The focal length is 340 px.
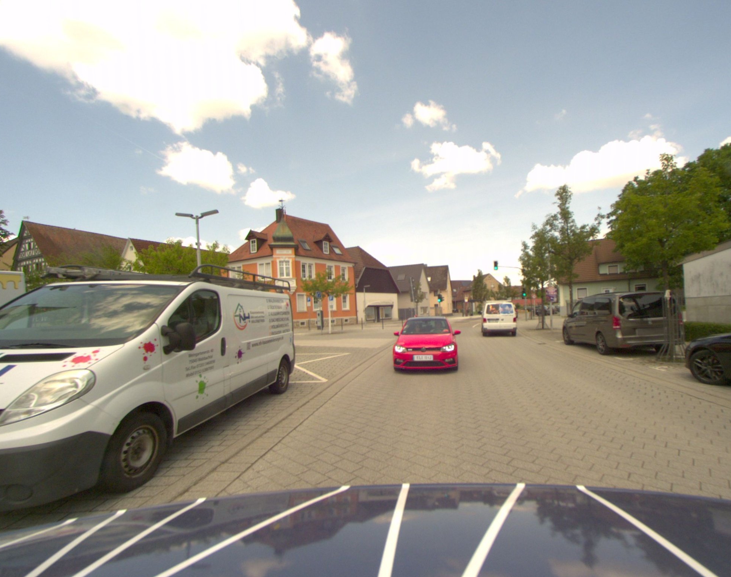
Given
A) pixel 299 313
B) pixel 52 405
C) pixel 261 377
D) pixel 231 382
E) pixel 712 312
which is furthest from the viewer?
pixel 299 313

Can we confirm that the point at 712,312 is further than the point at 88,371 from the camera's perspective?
Yes

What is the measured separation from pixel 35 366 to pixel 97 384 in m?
0.58

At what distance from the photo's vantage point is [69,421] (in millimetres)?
2710

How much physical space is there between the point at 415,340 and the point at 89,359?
7.25m

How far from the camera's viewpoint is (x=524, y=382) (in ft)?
24.0

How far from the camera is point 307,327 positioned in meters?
36.6

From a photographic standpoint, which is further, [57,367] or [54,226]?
[54,226]

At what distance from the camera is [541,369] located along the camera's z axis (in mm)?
8727

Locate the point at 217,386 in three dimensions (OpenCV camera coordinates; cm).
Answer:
(-183, 124, 446)

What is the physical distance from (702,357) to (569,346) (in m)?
6.95

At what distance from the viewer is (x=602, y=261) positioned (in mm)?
38593

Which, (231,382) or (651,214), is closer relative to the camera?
(231,382)

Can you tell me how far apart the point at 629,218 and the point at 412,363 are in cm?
652

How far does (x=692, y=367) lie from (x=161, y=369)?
842 centimetres

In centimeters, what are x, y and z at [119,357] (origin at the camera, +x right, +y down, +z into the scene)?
(-204, 60, 311)

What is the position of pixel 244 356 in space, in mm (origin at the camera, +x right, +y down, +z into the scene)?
(-1703, 997, 5109)

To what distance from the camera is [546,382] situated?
23.4ft

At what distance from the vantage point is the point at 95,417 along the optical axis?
2854 mm

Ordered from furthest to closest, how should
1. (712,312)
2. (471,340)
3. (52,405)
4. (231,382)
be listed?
1. (471,340)
2. (712,312)
3. (231,382)
4. (52,405)

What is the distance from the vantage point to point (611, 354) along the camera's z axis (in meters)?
9.09

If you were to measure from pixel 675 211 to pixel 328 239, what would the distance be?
35.7 meters

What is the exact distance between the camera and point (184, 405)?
379 cm
